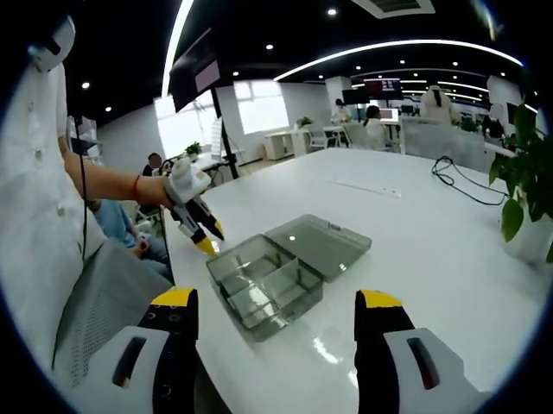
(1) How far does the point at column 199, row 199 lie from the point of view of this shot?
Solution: 38.5 centimetres
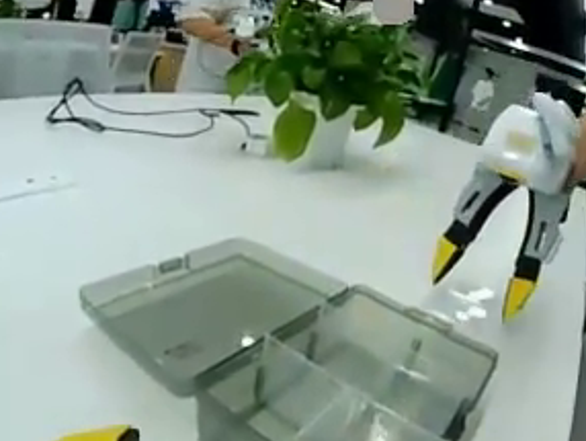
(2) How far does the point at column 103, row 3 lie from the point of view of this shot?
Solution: 327.5 centimetres
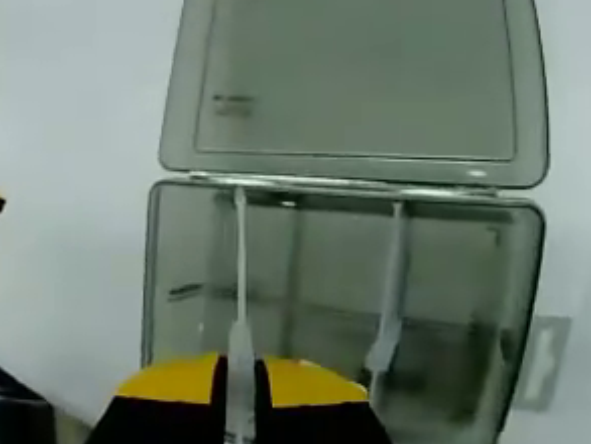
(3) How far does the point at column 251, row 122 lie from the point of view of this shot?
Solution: 18.5 centimetres
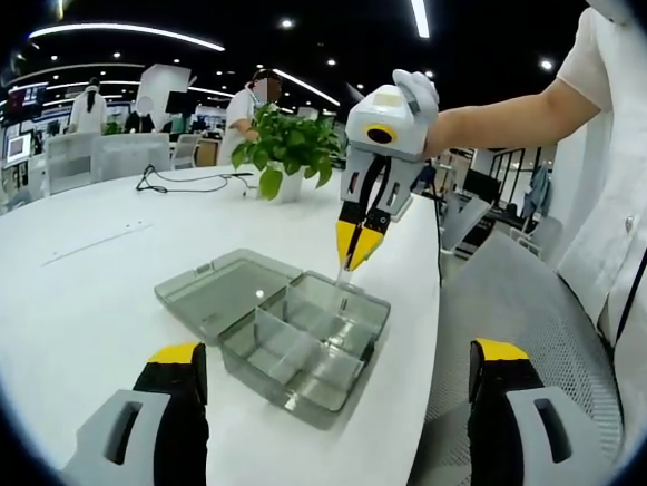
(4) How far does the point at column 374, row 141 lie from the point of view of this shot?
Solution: 19.7 centimetres
